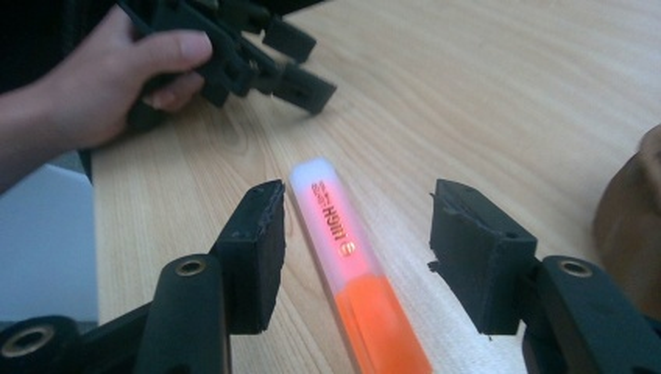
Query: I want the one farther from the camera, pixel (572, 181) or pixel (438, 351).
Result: Pixel (572, 181) lies farther out.
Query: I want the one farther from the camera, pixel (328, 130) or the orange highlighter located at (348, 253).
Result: Pixel (328, 130) lies farther out.
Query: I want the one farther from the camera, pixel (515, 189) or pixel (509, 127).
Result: Pixel (509, 127) lies farther out.
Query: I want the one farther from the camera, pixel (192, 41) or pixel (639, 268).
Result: Pixel (192, 41) lies farther out.
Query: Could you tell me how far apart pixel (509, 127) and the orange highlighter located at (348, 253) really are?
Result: I get 0.134 m.
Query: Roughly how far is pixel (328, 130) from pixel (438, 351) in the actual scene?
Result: Best guess: 0.149 m.
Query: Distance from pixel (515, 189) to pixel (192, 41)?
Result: My estimate is 0.191 m.
